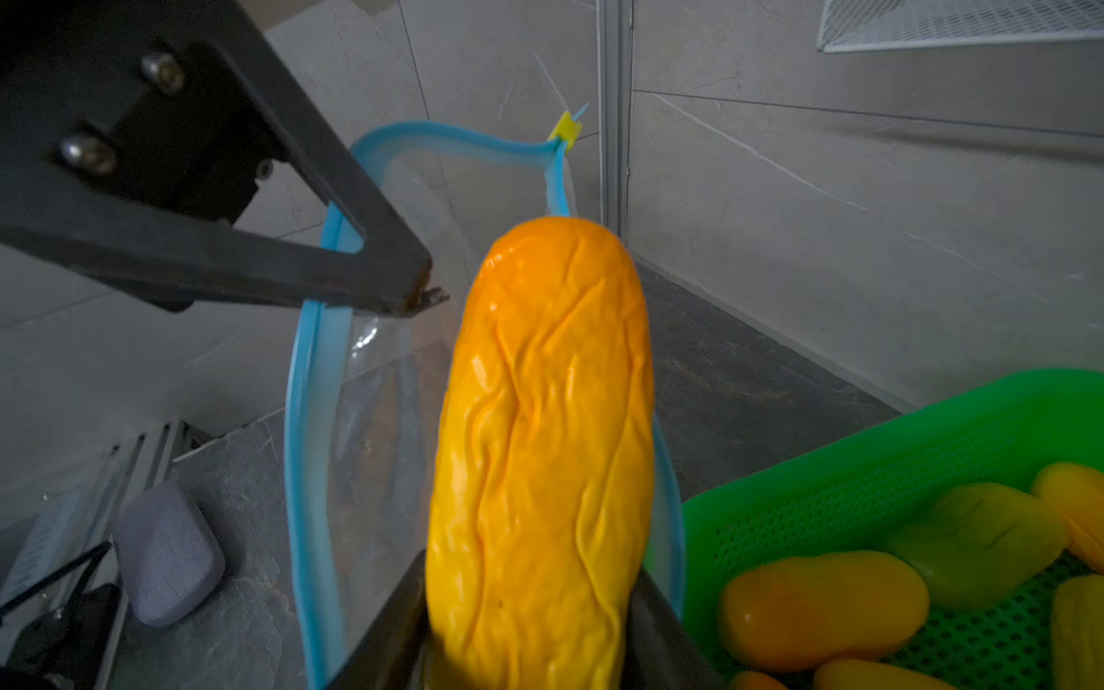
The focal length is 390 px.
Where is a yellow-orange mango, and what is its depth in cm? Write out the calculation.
Pixel: (543, 448)
Edge pixels: (438, 445), (653, 465)
Apparent size = sqrt((653 - 438)**2 + (465 - 445)**2) = 216 px
Actual size ~ 4.1 cm
Depth = focal length * actual size / apparent size = 390 * 4.1 / 216 = 7.4 cm
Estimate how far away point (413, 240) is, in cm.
9.5
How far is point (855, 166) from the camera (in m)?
0.36
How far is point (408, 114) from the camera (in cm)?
48.2
